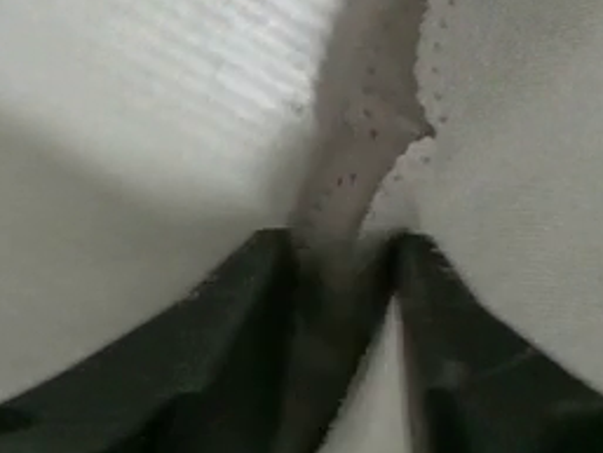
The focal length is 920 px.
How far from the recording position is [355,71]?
152 millimetres

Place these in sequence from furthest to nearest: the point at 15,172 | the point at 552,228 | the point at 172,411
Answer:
the point at 552,228, the point at 15,172, the point at 172,411

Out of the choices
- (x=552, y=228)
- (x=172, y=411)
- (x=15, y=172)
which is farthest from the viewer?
(x=552, y=228)

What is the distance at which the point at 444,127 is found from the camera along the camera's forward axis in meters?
0.150

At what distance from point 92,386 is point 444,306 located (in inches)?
1.62

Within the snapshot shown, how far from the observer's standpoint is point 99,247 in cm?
14.8

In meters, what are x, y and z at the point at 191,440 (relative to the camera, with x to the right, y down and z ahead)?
(-0.009, 0.019, 0.083)

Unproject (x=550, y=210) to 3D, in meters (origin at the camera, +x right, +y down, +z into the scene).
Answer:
(0.045, -0.003, 0.162)

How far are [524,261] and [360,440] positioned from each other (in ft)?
0.138

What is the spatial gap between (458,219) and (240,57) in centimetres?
4.5

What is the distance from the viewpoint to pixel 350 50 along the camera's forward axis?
15.3 centimetres

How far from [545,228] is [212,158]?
2.38 inches

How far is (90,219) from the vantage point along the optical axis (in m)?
0.146

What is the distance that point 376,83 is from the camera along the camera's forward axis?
5.96 inches

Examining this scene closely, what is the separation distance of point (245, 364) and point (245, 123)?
5.1 centimetres

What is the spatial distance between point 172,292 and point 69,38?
0.142 feet

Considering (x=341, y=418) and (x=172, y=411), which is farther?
(x=341, y=418)

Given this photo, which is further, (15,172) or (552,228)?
(552,228)

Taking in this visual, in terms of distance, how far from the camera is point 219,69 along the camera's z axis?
0.483 feet

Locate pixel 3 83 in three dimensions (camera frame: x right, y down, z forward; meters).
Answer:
(-0.044, -0.021, 0.138)

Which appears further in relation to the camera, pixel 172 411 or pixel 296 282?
pixel 296 282

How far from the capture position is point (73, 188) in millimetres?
144

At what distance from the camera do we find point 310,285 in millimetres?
155
